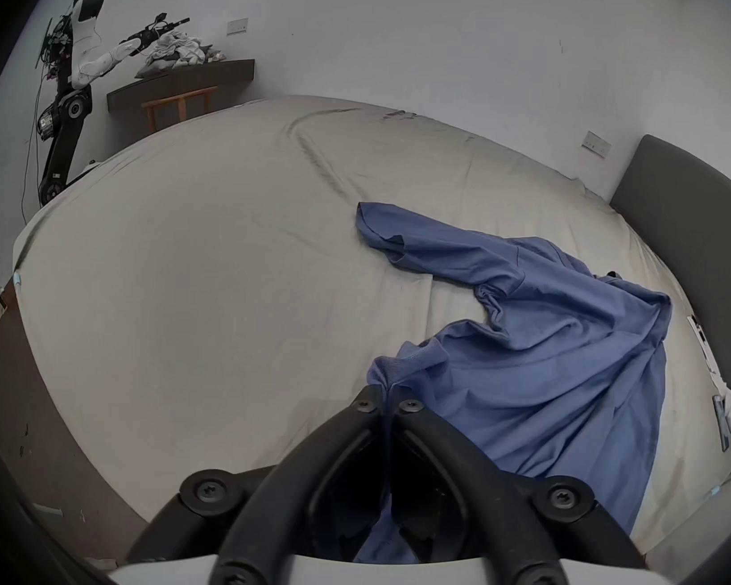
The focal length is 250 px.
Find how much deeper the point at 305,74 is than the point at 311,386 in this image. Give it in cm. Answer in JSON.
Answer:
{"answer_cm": 84.2}
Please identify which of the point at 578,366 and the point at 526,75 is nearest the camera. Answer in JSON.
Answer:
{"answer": "point at 578,366"}
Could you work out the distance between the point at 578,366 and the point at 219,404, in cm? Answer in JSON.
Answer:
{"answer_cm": 32.2}
